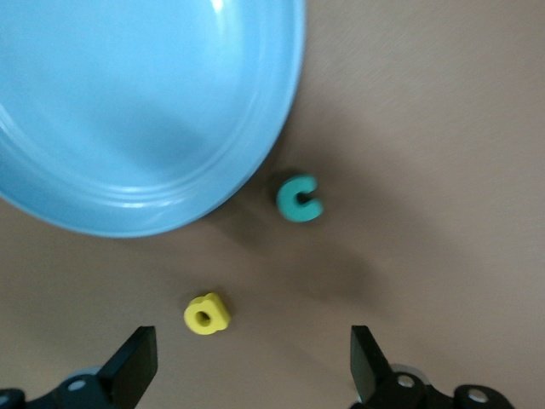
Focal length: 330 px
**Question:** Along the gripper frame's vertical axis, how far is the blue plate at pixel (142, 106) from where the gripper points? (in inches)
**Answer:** up 4.5

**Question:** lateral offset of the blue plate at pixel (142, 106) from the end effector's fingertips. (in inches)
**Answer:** left 2.3

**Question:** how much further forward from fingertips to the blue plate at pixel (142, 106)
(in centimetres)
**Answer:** 1.9

